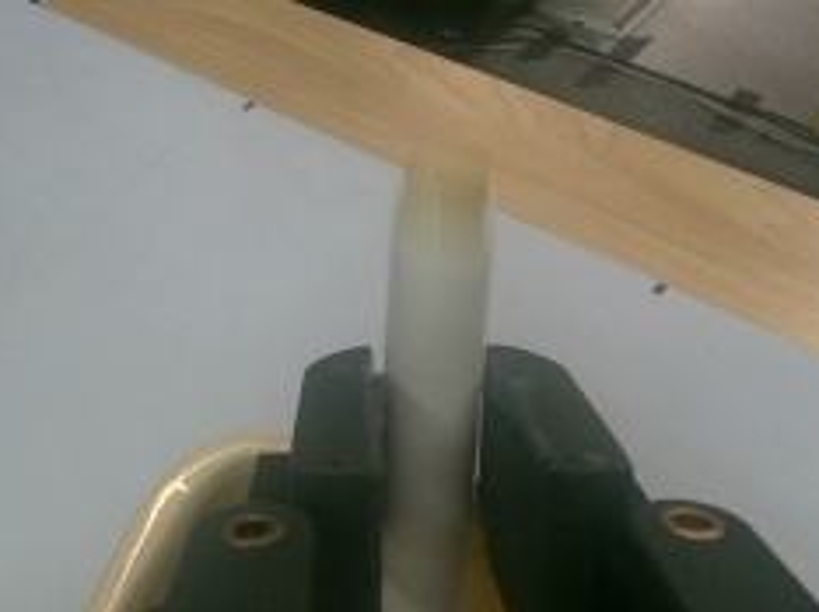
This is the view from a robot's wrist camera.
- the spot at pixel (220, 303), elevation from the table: 0.0 cm
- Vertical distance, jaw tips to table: 11.2 cm
